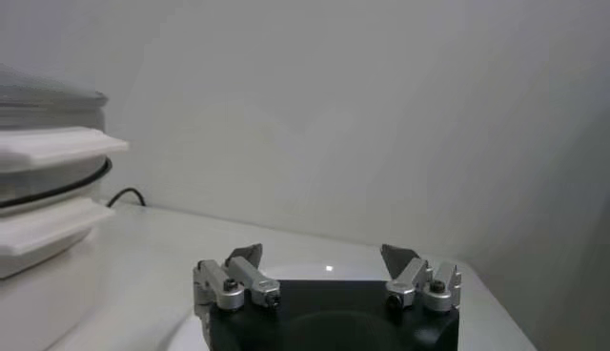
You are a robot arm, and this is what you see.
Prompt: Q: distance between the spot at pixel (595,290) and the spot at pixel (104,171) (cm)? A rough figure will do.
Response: 76 centimeters

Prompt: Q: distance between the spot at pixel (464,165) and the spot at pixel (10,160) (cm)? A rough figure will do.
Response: 56 centimeters

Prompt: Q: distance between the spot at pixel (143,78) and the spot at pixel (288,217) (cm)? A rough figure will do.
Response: 36 centimeters

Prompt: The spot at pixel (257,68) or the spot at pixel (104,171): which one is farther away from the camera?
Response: the spot at pixel (257,68)

